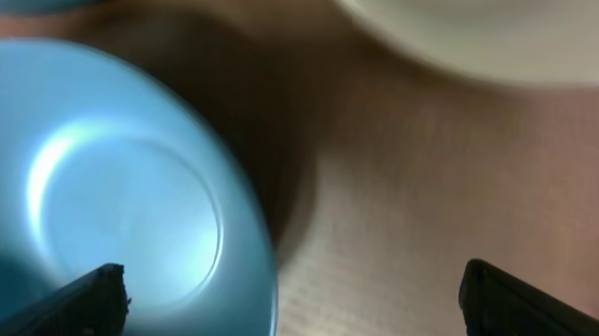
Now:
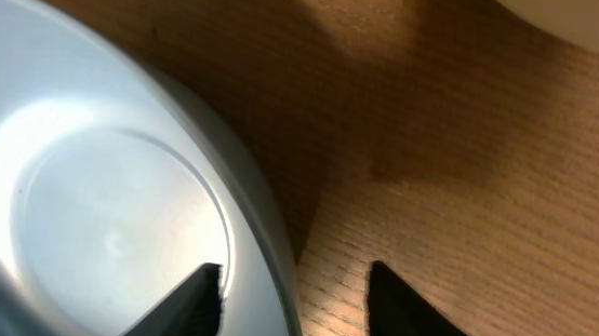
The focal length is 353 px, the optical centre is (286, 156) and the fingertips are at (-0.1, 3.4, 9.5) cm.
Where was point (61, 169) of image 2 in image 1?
[77, 170]
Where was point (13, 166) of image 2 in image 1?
[44, 174]
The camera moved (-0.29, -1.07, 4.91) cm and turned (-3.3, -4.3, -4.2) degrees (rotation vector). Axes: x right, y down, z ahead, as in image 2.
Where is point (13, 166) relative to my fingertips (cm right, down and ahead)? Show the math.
In image 1: (44, 174)
Lens distortion: small
Without the rotation = (44, 174) rotated by (3.3, 4.3, 4.2) degrees = (81, 137)
Disparity in x = 81 - 13 = 68 px
Pixels from centre = 81 - 286 = -205 px
Depth = (focal length * move right - pixels from centre * move ahead) / disparity = (353 * (-0.29) - (-205) * 4.91) / 68 = (-102.37 - (-1006.55)) / 68 = 904.18 / 68 = 13.3 cm
Right of the camera = (x - centre x) * depth / focal length = (13 - 286) * 13.3 / 353 = -10.3 cm
Down from the camera = (y - centre y) * depth / focal length = (166 - 156) * 13.3 / 353 = 0.4 cm
From the fingertips = (right, down, depth) - fingertips = (-10.3, 0.4, 13.3) - (-0.1, 3.4, 9.5) = (-10.2, -3.0, 3.8) cm
If I closed now, would that point be between the fingertips? no
